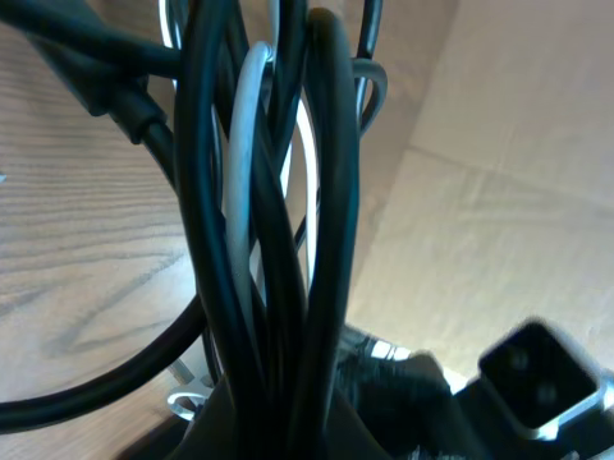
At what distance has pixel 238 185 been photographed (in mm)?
70

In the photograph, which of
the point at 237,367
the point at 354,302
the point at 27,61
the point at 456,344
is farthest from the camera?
the point at 354,302

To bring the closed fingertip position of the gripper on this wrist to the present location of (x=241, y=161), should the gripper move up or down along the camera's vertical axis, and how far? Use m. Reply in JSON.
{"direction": "up", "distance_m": 0.046}

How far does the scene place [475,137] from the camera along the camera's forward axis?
31.48 inches

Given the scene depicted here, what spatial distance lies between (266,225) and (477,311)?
86.2cm

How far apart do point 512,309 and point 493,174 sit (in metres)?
0.262

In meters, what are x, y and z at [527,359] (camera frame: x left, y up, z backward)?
(-0.107, -0.063, -0.209)

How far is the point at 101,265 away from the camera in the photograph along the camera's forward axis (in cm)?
25.1

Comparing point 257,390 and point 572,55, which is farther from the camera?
point 572,55

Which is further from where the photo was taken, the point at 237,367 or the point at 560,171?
the point at 560,171

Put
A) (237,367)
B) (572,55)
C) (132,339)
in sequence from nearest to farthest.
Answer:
1. (237,367)
2. (132,339)
3. (572,55)

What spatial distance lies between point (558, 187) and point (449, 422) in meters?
0.697

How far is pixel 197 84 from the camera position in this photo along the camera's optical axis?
6.4cm

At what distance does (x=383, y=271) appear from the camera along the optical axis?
2.957 feet

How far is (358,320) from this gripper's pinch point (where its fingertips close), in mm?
881

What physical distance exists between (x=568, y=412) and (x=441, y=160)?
2.246 ft

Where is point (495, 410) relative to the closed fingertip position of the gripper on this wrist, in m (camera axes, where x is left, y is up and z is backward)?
(-0.100, -0.055, -0.115)

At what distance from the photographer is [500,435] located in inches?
8.06

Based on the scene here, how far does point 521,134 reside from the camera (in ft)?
2.538

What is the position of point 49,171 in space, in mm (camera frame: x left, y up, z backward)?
(128, 29, -197)

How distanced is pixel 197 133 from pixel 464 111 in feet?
2.702

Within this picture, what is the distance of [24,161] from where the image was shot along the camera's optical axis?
0.603ft

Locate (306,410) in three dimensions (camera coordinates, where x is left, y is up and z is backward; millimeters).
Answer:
(0, -29, -67)

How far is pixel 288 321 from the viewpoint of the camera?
0.072 m

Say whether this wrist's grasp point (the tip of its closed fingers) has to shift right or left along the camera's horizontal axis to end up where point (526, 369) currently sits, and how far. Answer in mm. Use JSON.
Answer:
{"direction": "right", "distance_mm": 114}

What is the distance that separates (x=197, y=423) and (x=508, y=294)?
2.834 feet

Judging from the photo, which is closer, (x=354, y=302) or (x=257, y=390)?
(x=257, y=390)
